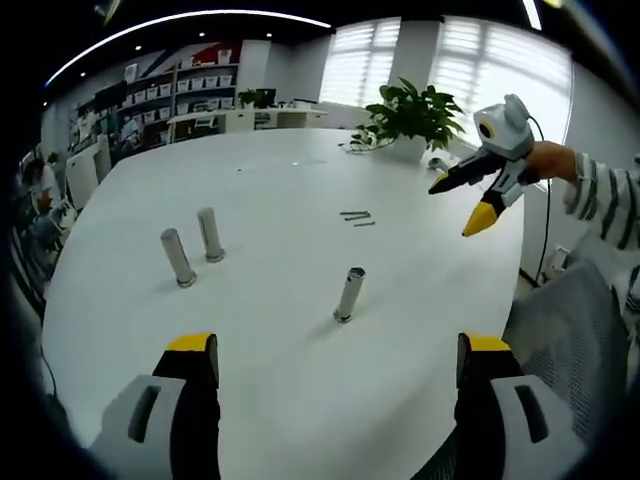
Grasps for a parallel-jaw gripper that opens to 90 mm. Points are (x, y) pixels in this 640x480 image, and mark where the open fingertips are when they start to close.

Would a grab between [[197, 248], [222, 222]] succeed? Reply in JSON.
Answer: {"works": true}

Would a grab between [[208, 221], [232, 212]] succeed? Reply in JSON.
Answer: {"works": false, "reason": "misses"}

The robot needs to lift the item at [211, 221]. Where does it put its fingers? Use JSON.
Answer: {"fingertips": [[187, 238], [232, 229]]}

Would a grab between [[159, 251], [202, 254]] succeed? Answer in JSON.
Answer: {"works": true}

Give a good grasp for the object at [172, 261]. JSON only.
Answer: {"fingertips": [[160, 266], [193, 250]]}

